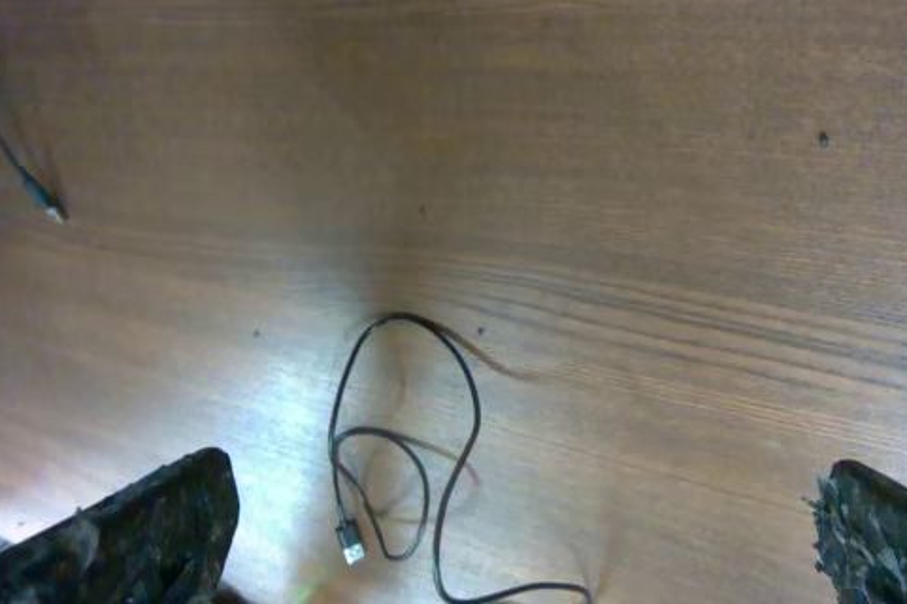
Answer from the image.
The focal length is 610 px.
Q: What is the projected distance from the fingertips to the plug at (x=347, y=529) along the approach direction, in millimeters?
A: ~248 mm
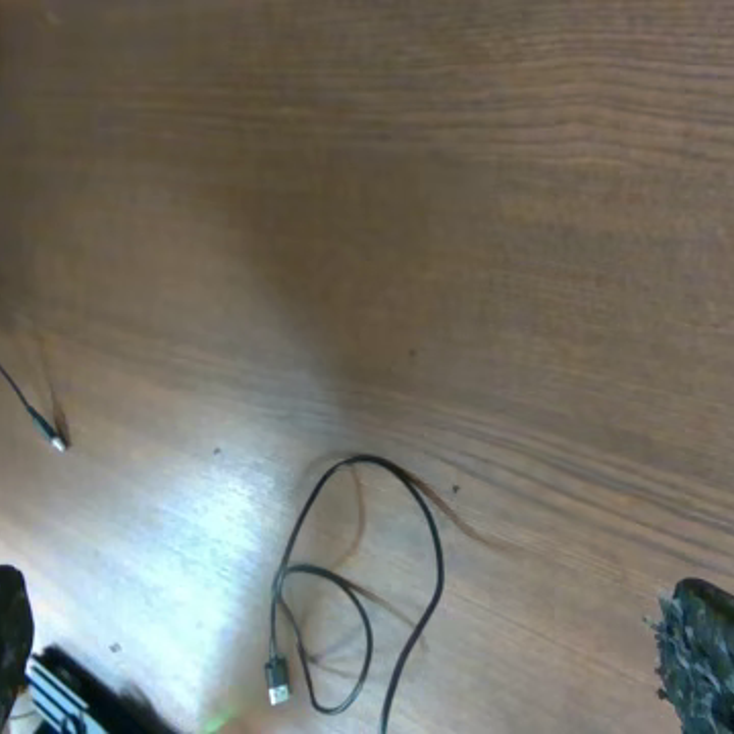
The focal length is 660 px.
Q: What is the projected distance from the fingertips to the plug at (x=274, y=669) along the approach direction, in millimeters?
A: ~256 mm
